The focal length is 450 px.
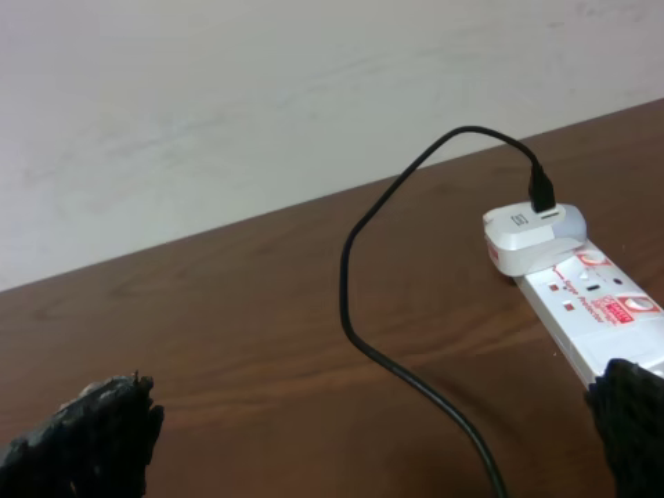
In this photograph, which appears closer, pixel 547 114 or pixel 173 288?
pixel 173 288

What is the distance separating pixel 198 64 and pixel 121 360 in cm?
34.0

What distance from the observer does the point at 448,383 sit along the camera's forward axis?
0.941ft

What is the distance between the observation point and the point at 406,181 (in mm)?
549

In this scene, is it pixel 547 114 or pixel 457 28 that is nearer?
pixel 457 28

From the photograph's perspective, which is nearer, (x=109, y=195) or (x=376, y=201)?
(x=376, y=201)

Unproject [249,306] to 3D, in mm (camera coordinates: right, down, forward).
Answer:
(-78, 55, 436)

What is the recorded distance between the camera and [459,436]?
255mm

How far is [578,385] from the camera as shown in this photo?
0.254m

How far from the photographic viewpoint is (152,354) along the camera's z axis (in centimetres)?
42.4

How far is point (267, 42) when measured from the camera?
1.709 feet

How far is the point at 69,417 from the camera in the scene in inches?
3.03

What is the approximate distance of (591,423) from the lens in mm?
233

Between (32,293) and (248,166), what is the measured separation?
348mm

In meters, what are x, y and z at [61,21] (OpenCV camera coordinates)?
(-0.301, -0.254, 0.516)

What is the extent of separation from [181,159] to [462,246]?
0.383 m

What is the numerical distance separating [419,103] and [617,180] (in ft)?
0.813

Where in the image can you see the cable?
[350, 332]

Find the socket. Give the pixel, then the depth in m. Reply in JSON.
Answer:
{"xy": [609, 311], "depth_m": 0.261}
